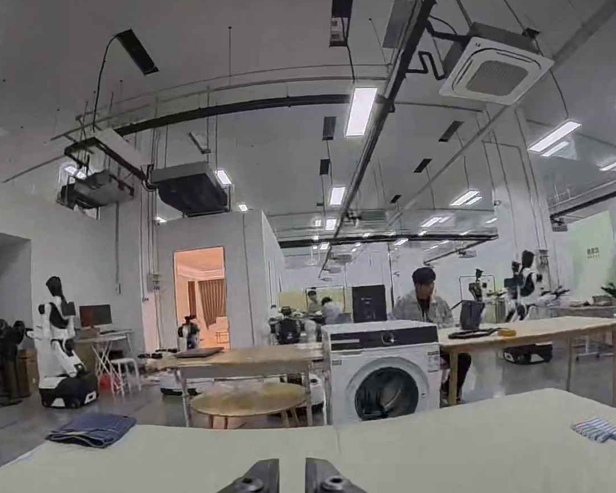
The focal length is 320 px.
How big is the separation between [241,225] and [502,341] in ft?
19.436

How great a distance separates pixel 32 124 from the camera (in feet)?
16.839

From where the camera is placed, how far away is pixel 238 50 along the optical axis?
498.4cm

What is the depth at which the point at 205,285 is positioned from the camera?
676.0 centimetres

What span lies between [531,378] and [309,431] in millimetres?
3401

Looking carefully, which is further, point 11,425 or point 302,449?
point 11,425

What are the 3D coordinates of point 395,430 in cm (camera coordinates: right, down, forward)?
(29.7, 58.0, 89.9)

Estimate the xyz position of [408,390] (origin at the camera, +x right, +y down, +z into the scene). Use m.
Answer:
(0.552, 0.745, 1.542)

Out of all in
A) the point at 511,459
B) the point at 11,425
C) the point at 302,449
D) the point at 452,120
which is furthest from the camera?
the point at 452,120

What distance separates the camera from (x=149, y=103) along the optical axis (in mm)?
5699

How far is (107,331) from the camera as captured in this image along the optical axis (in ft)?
15.928

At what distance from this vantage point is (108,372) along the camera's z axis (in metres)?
3.692

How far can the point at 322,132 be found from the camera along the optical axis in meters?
8.109

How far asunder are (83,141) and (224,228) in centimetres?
345.2

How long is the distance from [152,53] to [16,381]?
218.93 inches

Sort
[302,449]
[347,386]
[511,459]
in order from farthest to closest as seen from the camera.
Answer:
[347,386], [302,449], [511,459]

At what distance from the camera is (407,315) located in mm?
2894

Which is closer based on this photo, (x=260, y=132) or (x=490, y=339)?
(x=490, y=339)

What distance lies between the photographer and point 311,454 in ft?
2.529

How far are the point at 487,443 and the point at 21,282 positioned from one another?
18.907 feet

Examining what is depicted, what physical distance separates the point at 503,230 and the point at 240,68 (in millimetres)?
6336

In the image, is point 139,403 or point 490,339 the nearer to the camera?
point 490,339

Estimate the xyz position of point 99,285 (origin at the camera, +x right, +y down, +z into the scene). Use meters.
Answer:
(-3.975, 0.579, 5.310)
